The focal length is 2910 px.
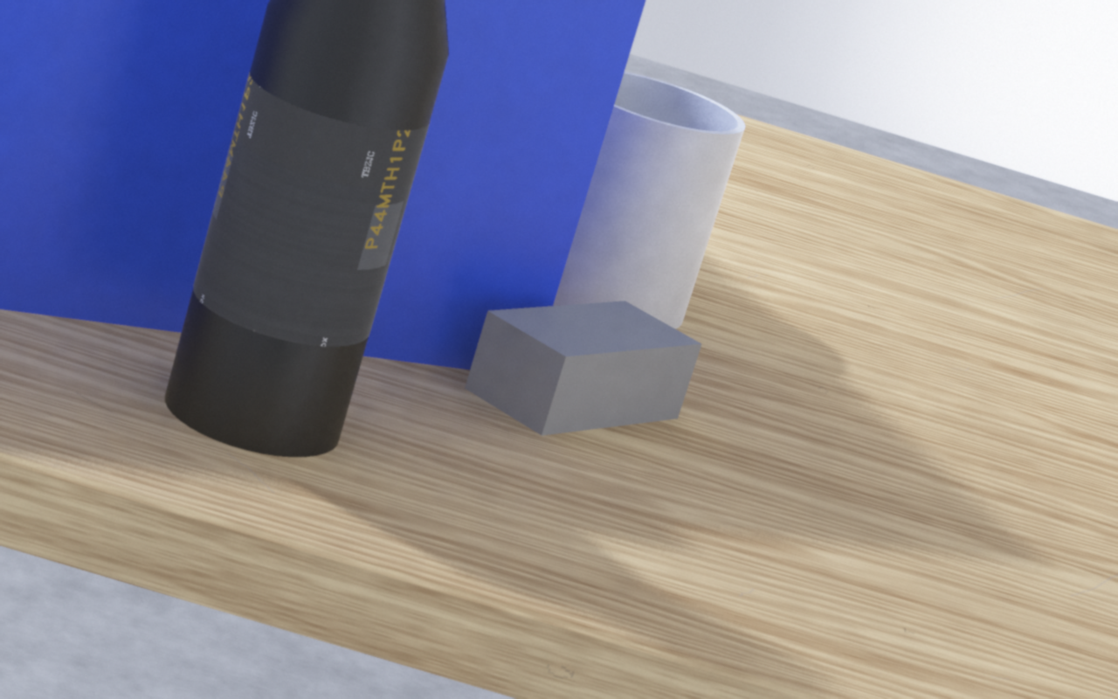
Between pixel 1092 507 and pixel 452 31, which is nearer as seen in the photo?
pixel 452 31

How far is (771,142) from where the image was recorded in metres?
1.558

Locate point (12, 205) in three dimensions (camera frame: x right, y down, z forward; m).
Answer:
(-0.185, -0.049, 0.987)

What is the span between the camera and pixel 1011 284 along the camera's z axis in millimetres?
1424

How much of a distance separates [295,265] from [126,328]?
117 mm

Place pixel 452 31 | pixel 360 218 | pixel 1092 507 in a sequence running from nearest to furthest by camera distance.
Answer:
pixel 360 218
pixel 452 31
pixel 1092 507

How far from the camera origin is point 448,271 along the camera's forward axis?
3.479 ft

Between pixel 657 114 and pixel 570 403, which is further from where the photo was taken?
pixel 657 114

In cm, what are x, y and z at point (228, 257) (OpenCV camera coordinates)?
(-10.6, -3.0, 93.3)

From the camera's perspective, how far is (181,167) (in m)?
1.004

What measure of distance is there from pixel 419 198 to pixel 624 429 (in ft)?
0.374

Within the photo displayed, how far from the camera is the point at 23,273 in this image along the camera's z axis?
998 millimetres

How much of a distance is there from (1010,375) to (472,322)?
308mm

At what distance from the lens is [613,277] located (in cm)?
117.2

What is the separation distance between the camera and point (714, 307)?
1246mm

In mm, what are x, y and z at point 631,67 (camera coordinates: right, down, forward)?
(140, -543, 5607)

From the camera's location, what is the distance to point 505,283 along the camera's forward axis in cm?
107.1

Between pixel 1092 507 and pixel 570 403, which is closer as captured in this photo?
pixel 570 403

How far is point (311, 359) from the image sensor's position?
93.9 cm

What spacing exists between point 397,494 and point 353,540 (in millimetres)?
48

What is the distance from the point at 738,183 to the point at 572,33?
42.5 centimetres

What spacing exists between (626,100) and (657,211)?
0.246 ft

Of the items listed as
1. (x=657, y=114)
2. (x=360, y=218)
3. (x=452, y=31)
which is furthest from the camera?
(x=657, y=114)
